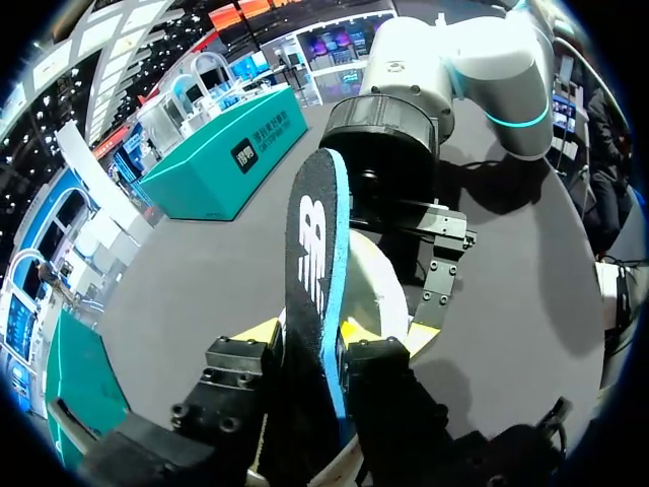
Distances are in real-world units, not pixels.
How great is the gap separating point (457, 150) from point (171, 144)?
6.220 m

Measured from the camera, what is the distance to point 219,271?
0.296m

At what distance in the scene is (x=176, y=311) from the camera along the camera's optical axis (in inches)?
10.71

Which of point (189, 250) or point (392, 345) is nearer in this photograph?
point (392, 345)

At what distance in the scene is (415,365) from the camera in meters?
0.148

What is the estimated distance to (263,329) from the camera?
10.0 centimetres

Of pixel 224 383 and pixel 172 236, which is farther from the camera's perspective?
pixel 172 236

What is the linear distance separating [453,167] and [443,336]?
0.264 m

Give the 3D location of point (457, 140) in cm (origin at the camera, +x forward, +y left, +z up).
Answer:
(32.5, -28.1, 20.4)

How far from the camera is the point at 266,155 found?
16.51 inches

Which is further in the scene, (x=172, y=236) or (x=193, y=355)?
(x=172, y=236)

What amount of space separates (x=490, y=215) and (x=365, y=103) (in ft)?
0.751

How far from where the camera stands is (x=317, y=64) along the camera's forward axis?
4.150 metres

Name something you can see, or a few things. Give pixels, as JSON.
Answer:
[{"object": "shoe", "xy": [376, 293]}]

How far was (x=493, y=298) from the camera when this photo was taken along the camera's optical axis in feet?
0.501

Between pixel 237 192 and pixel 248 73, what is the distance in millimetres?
6029

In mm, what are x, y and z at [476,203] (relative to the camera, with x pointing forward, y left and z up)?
(227, -213, 53)

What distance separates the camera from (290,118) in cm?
46.9
